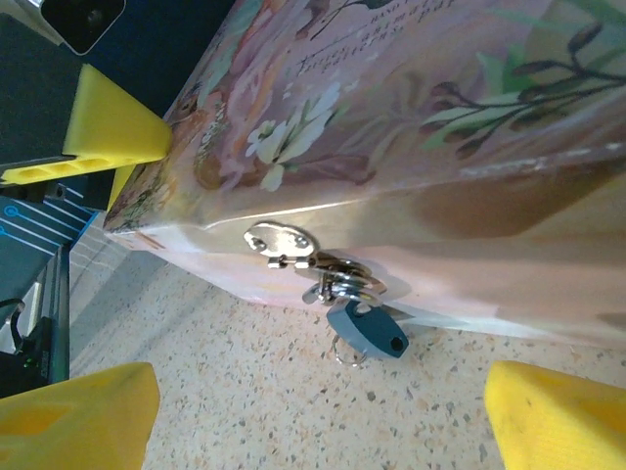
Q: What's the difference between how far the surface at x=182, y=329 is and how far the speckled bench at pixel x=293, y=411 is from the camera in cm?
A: 9.1cm
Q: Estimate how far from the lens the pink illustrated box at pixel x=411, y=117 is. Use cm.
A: 7.1cm
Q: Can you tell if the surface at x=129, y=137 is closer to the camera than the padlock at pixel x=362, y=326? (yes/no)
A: no
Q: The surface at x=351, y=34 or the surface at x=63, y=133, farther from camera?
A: the surface at x=63, y=133
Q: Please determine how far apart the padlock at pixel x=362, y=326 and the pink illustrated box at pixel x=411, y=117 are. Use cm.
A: 7.5cm
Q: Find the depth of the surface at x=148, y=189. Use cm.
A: 15.3cm
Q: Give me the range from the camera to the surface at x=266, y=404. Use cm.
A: 17.4cm
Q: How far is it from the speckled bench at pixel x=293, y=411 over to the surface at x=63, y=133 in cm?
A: 14.1cm
